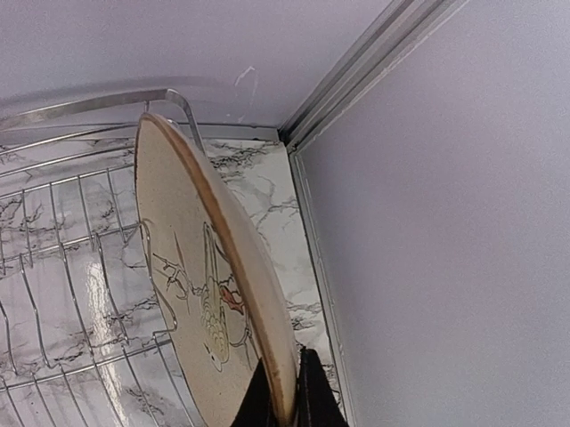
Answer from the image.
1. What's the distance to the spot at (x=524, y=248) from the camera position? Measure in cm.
Looks like 17.8 cm.
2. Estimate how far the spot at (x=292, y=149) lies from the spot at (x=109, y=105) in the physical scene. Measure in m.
Around 0.265 m.
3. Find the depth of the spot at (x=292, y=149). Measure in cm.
Approximately 42.3 cm.
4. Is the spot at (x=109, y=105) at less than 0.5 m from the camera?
Yes.
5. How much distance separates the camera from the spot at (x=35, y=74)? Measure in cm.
Somewhere near 20.7 cm.
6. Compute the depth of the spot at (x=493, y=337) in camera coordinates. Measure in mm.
196 mm from the camera.
